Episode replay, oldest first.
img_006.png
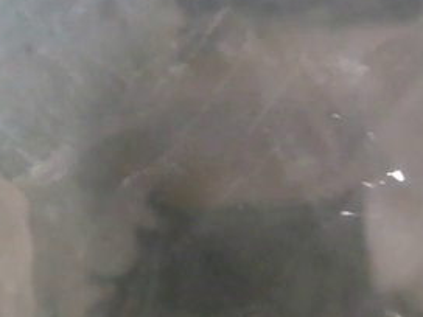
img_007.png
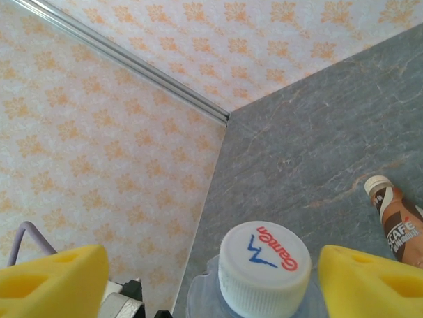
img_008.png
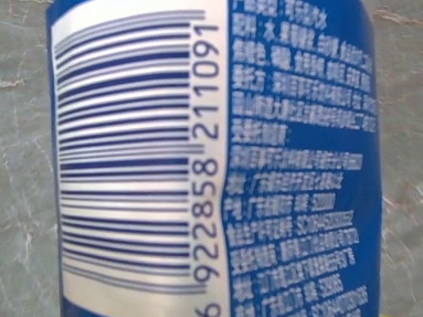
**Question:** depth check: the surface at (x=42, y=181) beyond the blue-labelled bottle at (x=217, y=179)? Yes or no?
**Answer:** yes

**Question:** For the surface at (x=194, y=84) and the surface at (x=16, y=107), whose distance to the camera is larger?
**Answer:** the surface at (x=16, y=107)

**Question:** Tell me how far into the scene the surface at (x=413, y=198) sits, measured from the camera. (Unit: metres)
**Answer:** 0.195 metres

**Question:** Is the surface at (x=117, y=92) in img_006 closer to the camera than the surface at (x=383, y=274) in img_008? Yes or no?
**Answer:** yes

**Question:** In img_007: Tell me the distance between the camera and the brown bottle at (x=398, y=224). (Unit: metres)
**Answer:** 0.299 metres

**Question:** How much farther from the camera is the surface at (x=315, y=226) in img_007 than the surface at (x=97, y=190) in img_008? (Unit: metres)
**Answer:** 0.395 metres

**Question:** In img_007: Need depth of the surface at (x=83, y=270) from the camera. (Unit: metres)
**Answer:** 0.078 metres

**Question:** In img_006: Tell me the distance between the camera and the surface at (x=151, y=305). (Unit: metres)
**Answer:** 0.091 metres

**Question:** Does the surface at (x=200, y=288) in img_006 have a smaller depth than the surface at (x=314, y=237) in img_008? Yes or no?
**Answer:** no

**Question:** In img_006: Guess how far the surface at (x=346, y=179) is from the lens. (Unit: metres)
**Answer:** 0.089 metres

